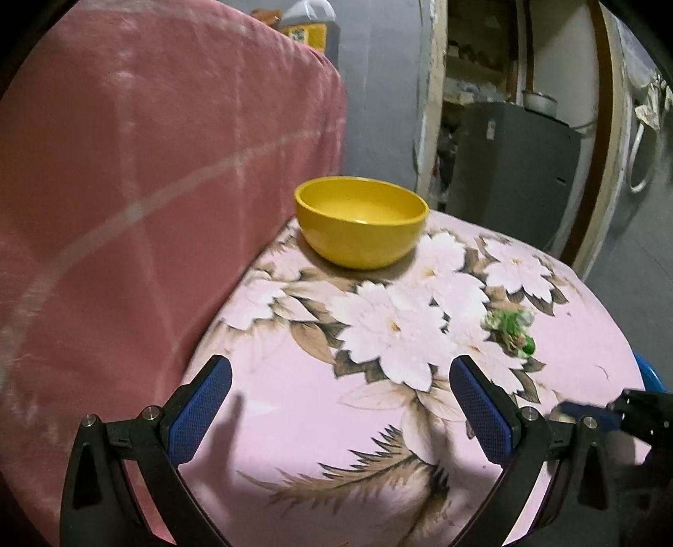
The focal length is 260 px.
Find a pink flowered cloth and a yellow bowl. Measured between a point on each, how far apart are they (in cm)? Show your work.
Pink flowered cloth: at (340, 435), depth ~ 12.1 cm
Yellow bowl: at (358, 223), depth ~ 20.4 cm
Difference in the image plane ~ 13.1 cm
Depth difference = 20.4 - 12.1 = 8.3 cm
Total distance = sqrt(difference in the image plane**2 + depth difference**2) = sqrt(13.1**2 + 8.3**2) = 15.5 cm
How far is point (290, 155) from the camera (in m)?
0.272
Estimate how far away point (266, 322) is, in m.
0.178
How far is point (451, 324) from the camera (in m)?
0.211
